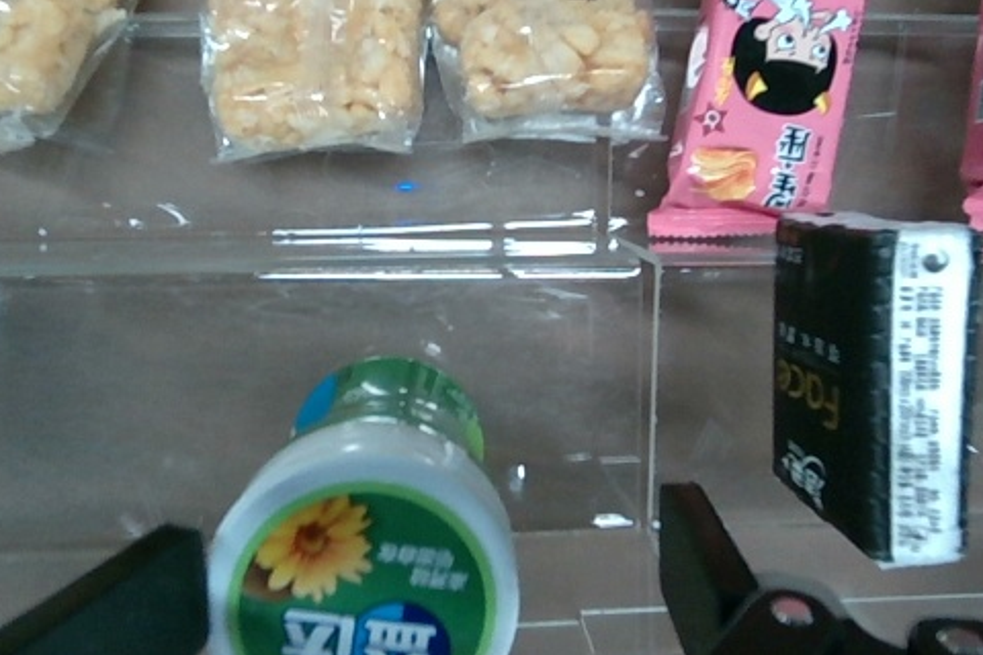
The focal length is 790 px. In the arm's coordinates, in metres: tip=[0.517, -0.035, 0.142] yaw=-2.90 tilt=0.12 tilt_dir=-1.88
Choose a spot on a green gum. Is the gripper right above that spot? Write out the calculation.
Green gum: at (363, 574)
Where the gripper would land: (436, 493)
Offset right in the image ≈ -0.013 m
Offset up in the image ≈ -0.006 m
Image right, in the arm's axes = (cos(yaw), sin(yaw)) = (cos(-2.90), sin(-2.90)) = (-0.971, -0.239)
Image up, in the arm's axes = (-sin(yaw), cos(yaw)) = (0.239, -0.971)
Move = offset right × image right + offset up × image up = -0.013 × (-0.971, -0.239) + (-0.006) × (0.239, -0.971) = (0.011, 0.009) m
New position = tip + move = (0.517, -0.035) + (0.011, 0.009) = (0.528, -0.026) m
Length of the move = √(0.011² + 0.009²) = 0.014 m
Lined up (within 0.02 m)? 0.014 < 0.02, so yes
